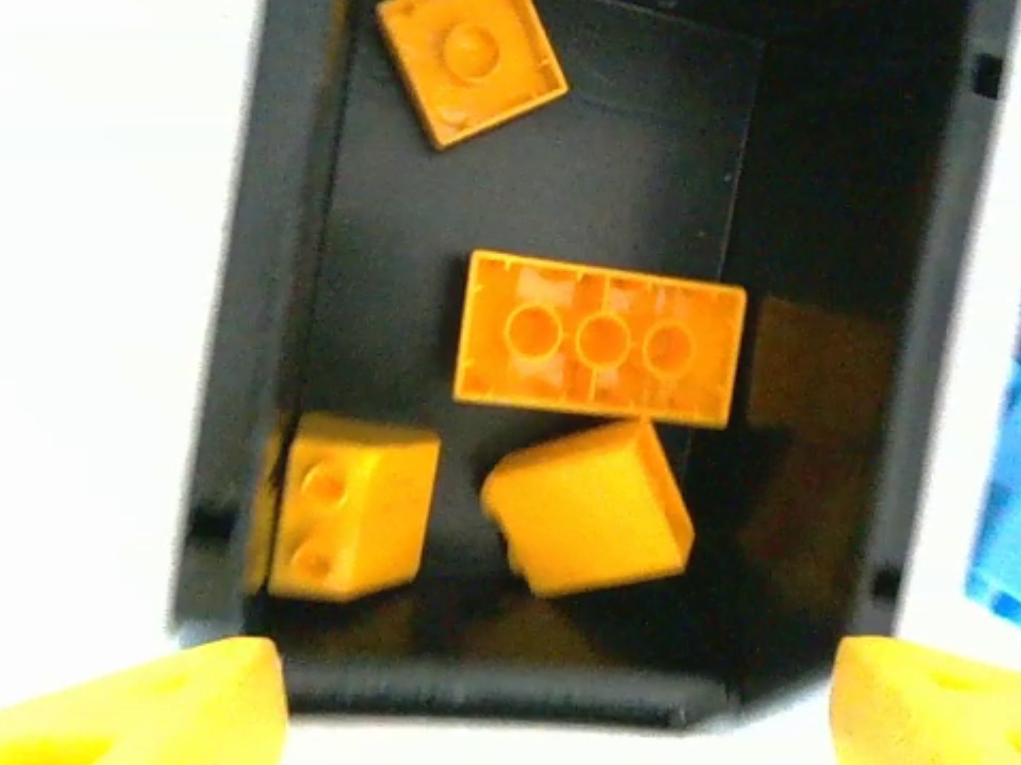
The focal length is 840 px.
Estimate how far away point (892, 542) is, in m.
0.145
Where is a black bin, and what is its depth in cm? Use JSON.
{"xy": [779, 26], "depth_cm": 19.5}
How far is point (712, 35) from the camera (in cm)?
20.4
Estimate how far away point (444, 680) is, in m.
0.165
